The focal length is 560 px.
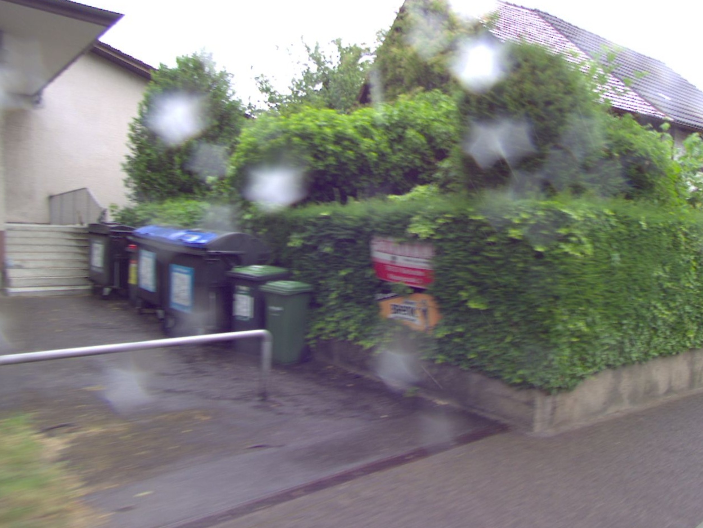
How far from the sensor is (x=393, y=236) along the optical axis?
19.1ft

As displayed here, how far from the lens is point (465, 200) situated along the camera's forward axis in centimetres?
518

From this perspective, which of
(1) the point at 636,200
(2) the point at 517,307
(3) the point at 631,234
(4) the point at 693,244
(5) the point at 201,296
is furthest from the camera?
(5) the point at 201,296

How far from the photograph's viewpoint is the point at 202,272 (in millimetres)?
7067

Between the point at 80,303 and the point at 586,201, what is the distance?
8.18m

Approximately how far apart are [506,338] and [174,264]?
4644 millimetres

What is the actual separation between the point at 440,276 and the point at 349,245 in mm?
1460

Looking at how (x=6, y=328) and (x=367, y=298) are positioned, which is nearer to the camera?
(x=367, y=298)

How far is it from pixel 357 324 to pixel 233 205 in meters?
3.43

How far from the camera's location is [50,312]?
843cm

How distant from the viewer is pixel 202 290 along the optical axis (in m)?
7.06

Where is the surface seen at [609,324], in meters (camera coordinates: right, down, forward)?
(2.25, 0.51, 4.97)

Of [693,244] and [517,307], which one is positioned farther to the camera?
[693,244]

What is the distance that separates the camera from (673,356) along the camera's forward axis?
20.6 feet

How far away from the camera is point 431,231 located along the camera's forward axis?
5347 millimetres

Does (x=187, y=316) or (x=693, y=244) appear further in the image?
(x=187, y=316)

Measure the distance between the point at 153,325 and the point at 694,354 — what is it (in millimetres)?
7056

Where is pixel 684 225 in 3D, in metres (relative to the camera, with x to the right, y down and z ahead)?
(3.45, -0.39, 5.90)

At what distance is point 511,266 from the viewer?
4.79 m

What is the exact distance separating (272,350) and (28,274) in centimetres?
659

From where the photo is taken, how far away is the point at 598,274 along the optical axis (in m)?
4.83

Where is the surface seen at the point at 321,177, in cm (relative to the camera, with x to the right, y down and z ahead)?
(-43, -116, 780)

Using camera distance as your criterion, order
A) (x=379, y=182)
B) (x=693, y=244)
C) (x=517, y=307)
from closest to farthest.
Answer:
(x=517, y=307) < (x=693, y=244) < (x=379, y=182)
